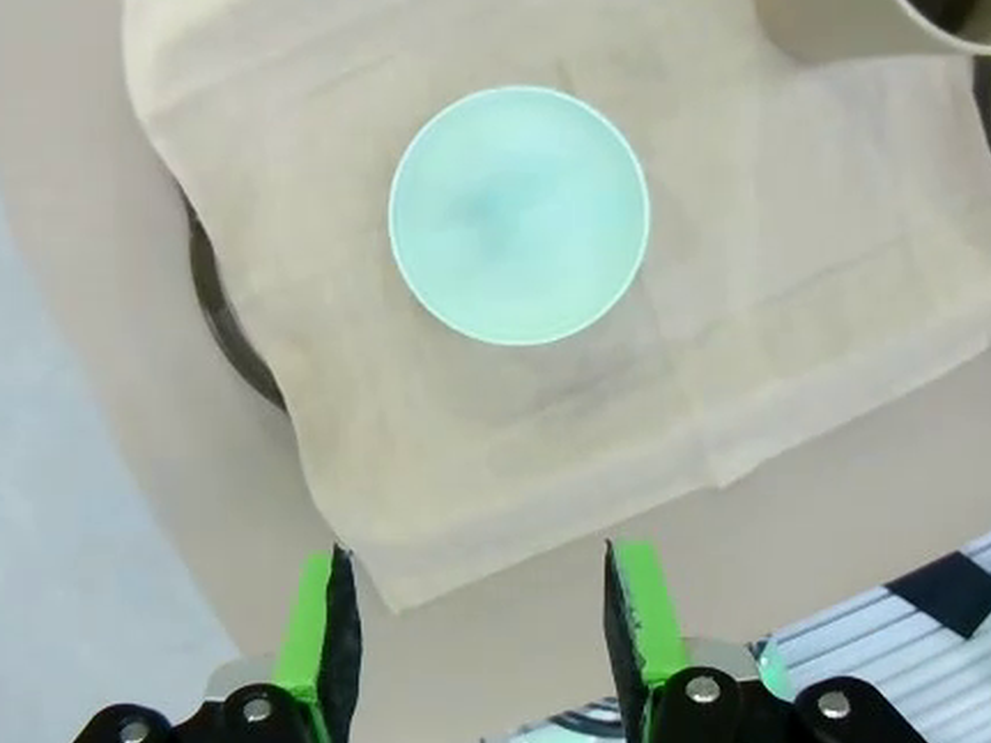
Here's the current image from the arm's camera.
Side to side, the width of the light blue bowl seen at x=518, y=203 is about 115 millimeters.
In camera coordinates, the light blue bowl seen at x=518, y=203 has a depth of 373 millimeters.
